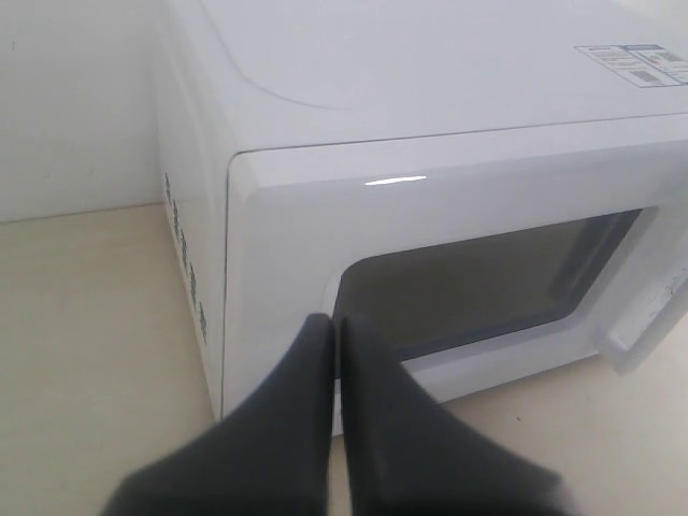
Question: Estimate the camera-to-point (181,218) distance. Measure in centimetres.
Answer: 43.6

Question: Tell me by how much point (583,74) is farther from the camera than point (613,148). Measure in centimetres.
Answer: 6.9

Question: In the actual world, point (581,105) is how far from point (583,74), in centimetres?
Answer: 5.0

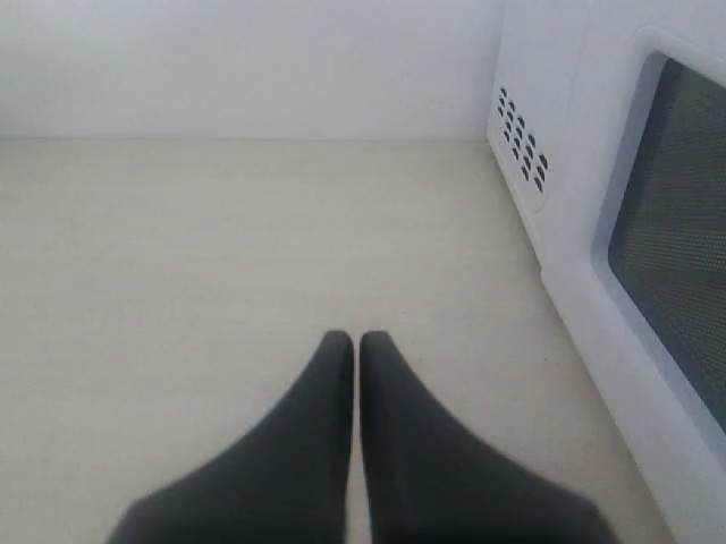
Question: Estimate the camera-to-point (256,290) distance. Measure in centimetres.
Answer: 44.5

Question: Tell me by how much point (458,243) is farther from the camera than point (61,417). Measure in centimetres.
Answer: 16.4

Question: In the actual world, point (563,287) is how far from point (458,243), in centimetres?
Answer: 12.3

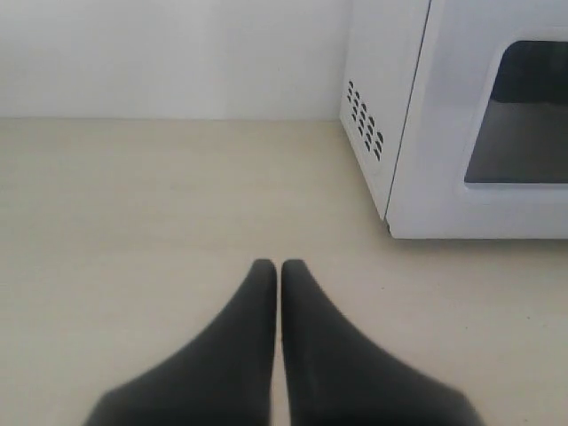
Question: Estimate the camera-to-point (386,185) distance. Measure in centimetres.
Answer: 43.4

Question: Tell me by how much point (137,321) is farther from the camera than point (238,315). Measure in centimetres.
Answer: 26.8

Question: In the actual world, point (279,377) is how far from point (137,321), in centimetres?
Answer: 28.5

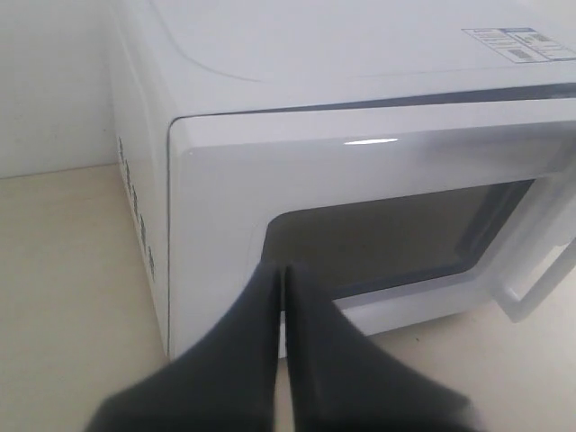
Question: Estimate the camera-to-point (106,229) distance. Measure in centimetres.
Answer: 51.5

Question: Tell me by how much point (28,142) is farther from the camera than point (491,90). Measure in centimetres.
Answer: 22.3

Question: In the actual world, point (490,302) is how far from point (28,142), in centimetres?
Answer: 56.7

